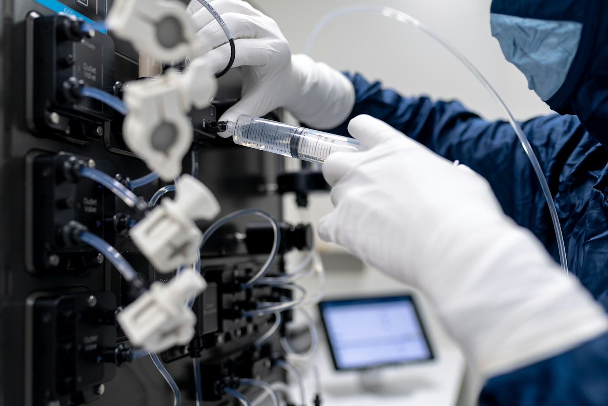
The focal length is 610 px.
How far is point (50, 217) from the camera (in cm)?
37.2
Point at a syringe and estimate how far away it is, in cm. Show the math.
Pixel: (288, 139)
Edge pixels: (225, 128), (366, 148)
Size in the image = √((366 - 225)² + (148 - 128)²) = 142 px
Physical size ≈ 12.0 cm
Distance = focal length × physical size / size in the image = 610 × 12.0 / 142 = 51.5 cm
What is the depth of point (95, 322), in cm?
39.7
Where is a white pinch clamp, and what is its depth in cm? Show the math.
Pixel: (165, 115)
Edge pixels: (146, 163), (197, 59)
Size in the image = √((197 - 146)² + (163 - 59)²) = 116 px
Physical size ≈ 6.0 cm
Distance = focal length × physical size / size in the image = 610 × 6.0 / 116 = 31.6 cm
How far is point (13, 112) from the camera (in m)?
0.368
